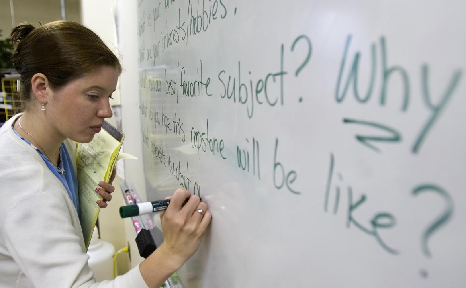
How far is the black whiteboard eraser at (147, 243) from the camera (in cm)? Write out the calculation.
Edges: (141, 229), (150, 254)
Real size ≈ 7.5 cm
Size in the image = √((150 - 141)² + (254 - 229)²) = 27 px
Focal length ≈ 310 px
Depth = focal length × real size / size in the image = 310 × 7.5 / 27 = 86.1 cm
